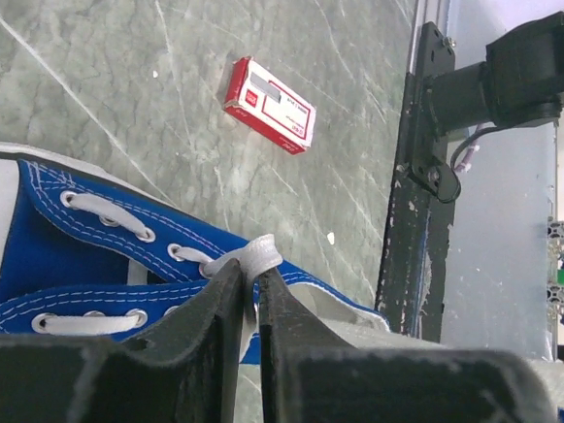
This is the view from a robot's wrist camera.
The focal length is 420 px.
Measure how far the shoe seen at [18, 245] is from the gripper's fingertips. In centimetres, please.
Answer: It's 8.6 centimetres.
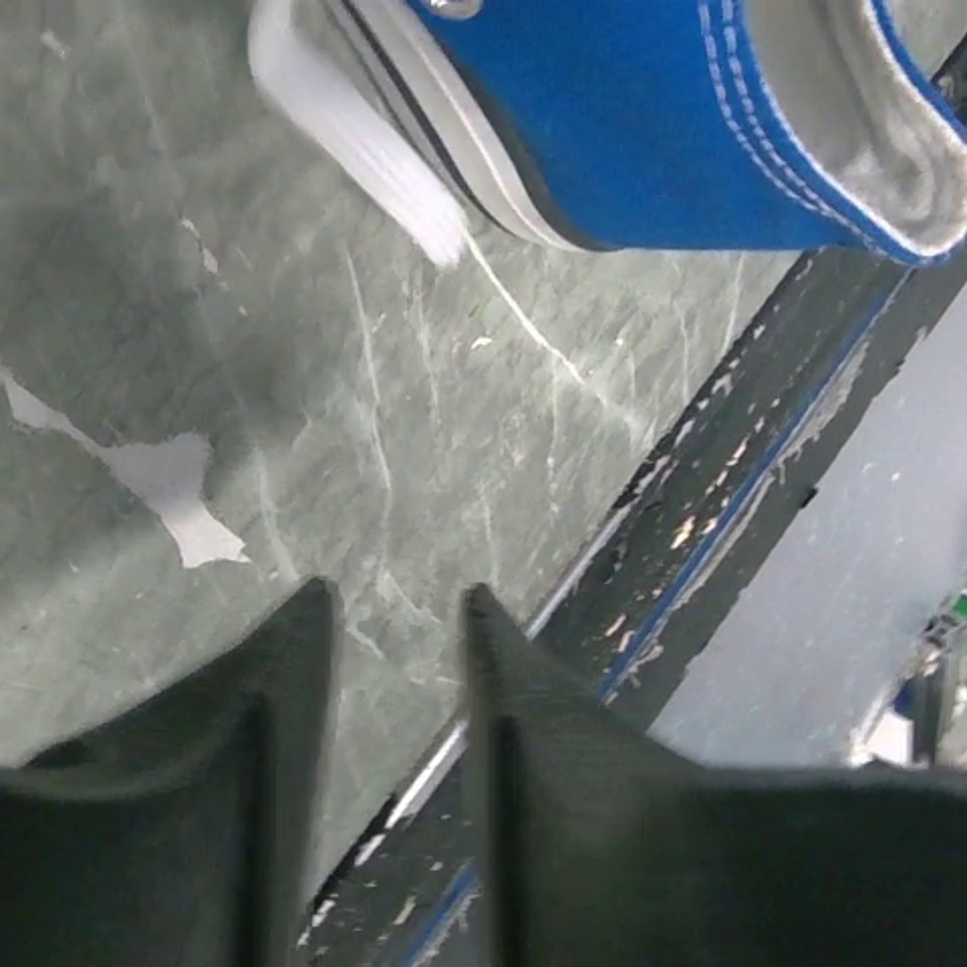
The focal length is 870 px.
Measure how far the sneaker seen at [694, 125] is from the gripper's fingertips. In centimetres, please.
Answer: It's 8.5 centimetres.
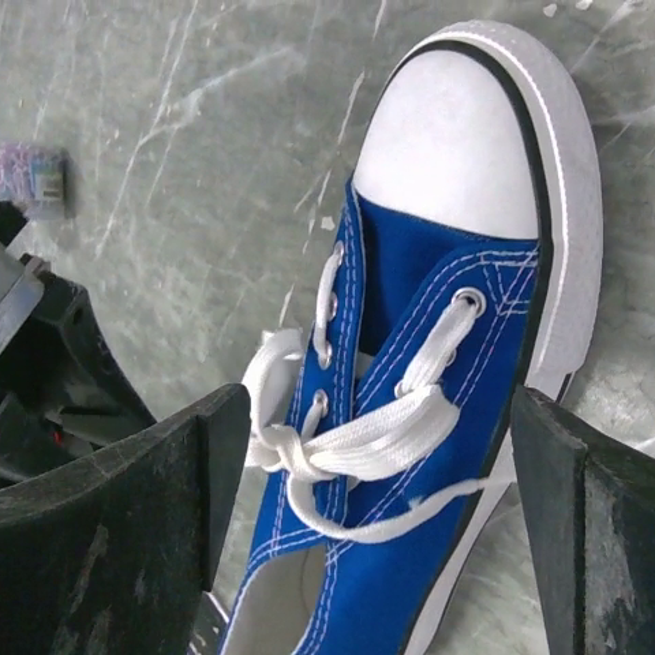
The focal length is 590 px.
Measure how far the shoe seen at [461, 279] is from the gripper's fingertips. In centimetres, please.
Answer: It's 4.2 centimetres.
